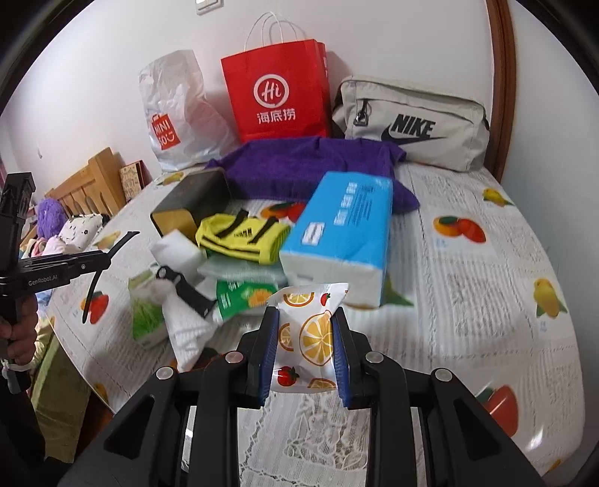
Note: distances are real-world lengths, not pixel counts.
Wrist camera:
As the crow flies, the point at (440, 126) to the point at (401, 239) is 0.302 meters.
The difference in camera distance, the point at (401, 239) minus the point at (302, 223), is 0.050 meters.
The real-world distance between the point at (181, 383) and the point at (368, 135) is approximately 0.503 meters.
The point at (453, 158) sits 0.380 meters from the camera.
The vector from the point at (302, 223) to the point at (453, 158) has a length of 0.396 meters.
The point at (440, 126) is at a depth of 0.356 meters.
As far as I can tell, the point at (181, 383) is 0.062 meters from the camera.
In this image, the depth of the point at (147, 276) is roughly 0.220 meters.
